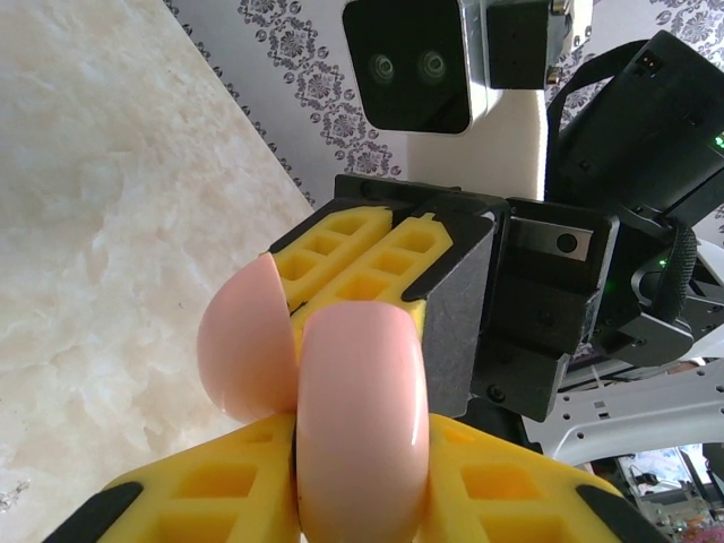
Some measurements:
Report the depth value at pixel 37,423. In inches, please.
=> 8.4 inches
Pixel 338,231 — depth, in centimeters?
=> 13.9 centimeters
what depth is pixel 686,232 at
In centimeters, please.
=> 18.8 centimeters
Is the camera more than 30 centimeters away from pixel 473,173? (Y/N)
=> N
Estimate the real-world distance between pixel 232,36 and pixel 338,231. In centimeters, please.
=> 53.5 centimeters
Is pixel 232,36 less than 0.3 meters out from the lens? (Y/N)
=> N
